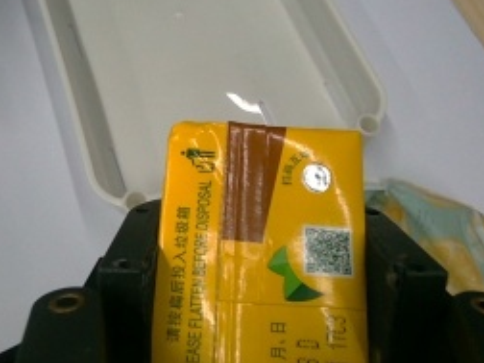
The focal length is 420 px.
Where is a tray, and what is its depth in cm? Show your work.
Position in the image: (173, 45)
Endpoints: (52, 95), (333, 9)
Span in pixels = sqrt((333 - 52)**2 + (95 - 9)**2) = 294 px
Actual span ~ 21.6 cm
Distance from the camera = focal length * actual span / span in pixels = 420 * 21.6 / 294 = 30.9 cm
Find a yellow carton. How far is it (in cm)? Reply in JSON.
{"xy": [260, 319], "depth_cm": 7.8}
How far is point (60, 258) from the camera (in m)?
0.274
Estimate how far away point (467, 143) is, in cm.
31.6
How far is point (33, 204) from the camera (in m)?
0.285
